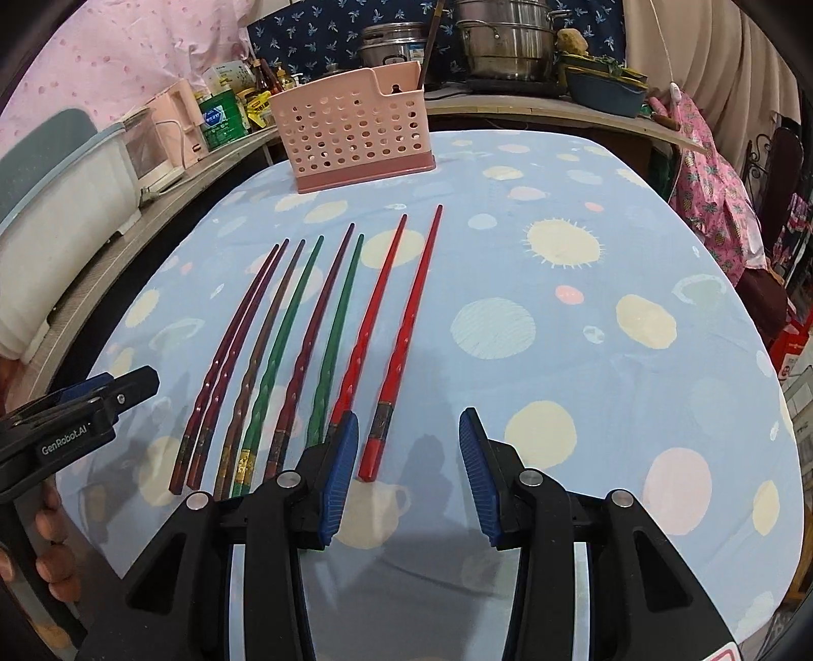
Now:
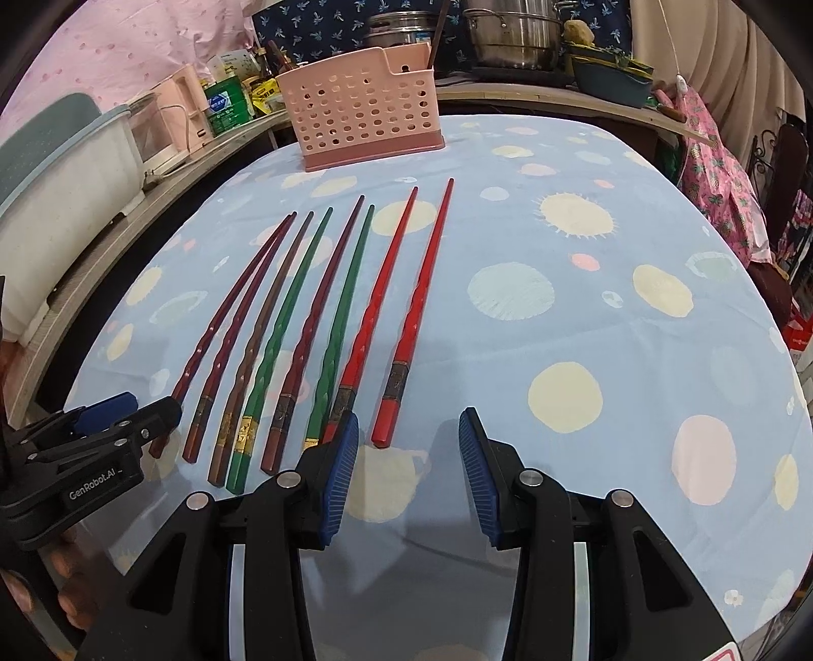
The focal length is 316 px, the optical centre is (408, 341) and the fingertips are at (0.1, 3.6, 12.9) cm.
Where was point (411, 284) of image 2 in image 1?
[397, 322]
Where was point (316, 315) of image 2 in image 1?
[307, 352]
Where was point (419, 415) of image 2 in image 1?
[402, 453]
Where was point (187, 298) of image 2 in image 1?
[185, 325]
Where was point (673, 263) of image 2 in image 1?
[659, 291]
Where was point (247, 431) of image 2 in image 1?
[246, 464]
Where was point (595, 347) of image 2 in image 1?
[573, 385]
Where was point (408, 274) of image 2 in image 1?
[394, 311]
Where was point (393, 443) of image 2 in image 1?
[378, 478]
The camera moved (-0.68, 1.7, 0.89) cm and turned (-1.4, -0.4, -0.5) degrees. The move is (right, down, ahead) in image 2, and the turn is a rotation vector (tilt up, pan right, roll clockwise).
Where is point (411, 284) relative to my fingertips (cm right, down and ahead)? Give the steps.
Same point in image 1: (397, 322)
Lens distortion: small
Corrected for the turn = (397, 322) rotated by (1.4, 0.4, 0.5) degrees = (399, 314)
Shift in y = 314 - 284 = 30 px
Pixels from centre = 314 - 341 = -27 px
Depth = (focal length · move down - pixels from centre · move ahead) / shift = (316 · 1.7 - (-27) · 0.89) / 30 = (537.2 - (-24.03)) / 30 = 561.23 / 30 = 18.7 cm
Right of the camera = (x - centre x) · depth / focal length = (411 - 408) · 18.7 / 316 = 0.2 cm
Down from the camera = (y - centre y) · depth / focal length = (284 - 341) · 18.7 / 316 = -3.4 cm
From the fingertips = (right, down, depth) - fingertips = (0.2, -3.4, 18.7) - (0.1, 3.6, 12.9) = (0.1, -7.0, 5.8) cm
Between the fingers? no
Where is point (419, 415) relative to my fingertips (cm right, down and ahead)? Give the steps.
Same point in image 1: (402, 453)
Lens distortion: too large to triangulate
Depth ≈ 13.4 cm
Right of the camera = (x - centre x) · depth / focal length = (419 - 408) · 13.4 / 316 = 0.5 cm
Down from the camera = (y - centre y) · depth / focal length = (415 - 341) · 13.4 / 316 = 3.1 cm
From the fingertips = (right, down, depth) - fingertips = (0.5, 3.1, 13.4) - (0.1, 3.6, 12.9) = (0.4, -0.5, 0.5) cm
Between the fingers? maybe
